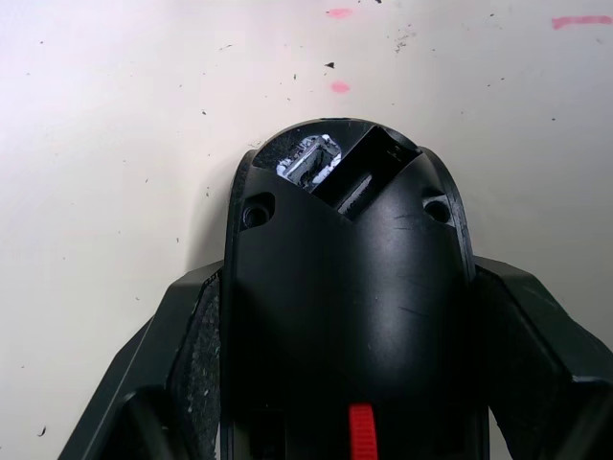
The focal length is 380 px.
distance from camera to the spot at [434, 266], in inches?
Around 3.2 in.
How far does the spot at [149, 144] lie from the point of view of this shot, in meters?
Around 0.126 m.
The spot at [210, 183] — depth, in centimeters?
Around 11.9 cm.
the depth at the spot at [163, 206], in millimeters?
Around 117 mm.
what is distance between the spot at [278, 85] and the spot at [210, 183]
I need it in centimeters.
Around 4.3 cm.
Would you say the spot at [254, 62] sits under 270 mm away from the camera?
Yep.
